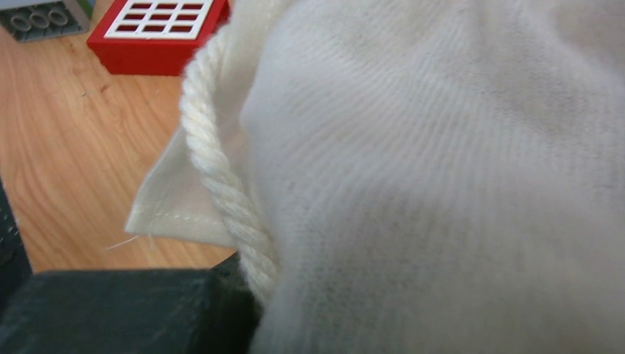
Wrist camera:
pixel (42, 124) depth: 23.9 cm
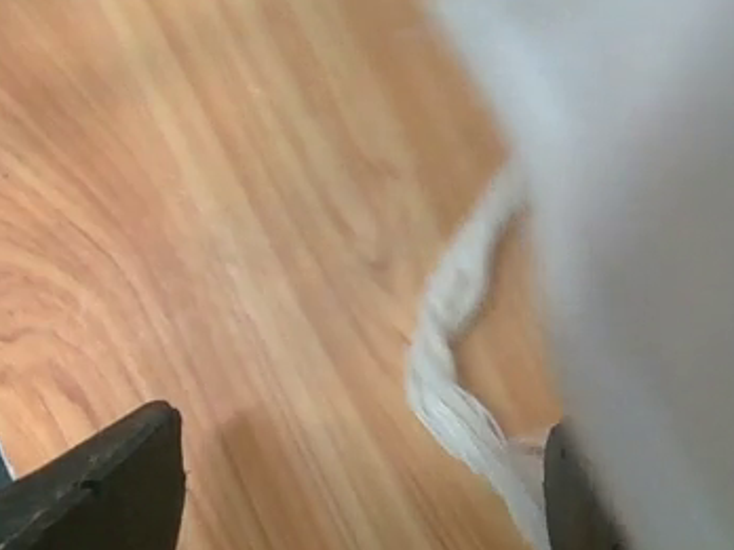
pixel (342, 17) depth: 17.8 cm
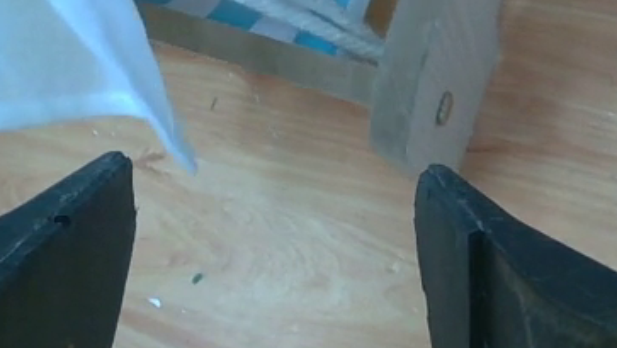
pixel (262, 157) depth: 36.6 cm
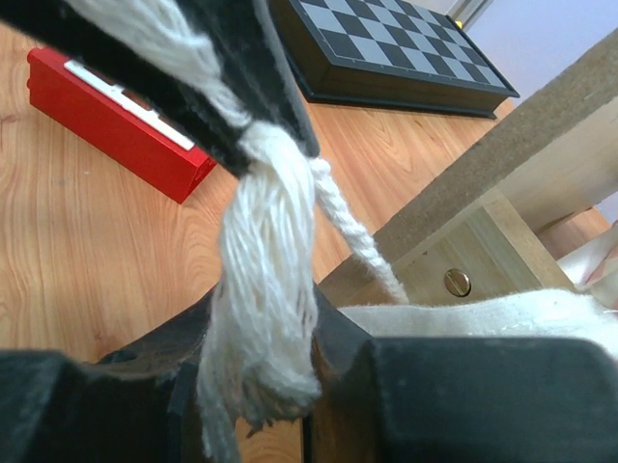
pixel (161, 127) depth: 20.2 cm
